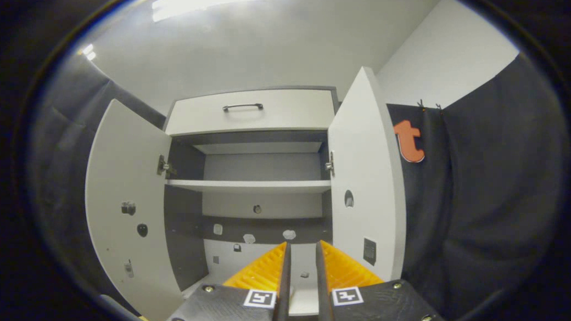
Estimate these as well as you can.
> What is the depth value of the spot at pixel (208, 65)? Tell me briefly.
Estimated at 5.5 feet.
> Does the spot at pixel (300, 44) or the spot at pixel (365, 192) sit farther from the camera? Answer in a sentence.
That would be the spot at pixel (300, 44).
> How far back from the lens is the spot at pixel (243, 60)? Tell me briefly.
5.5 feet, roughly.
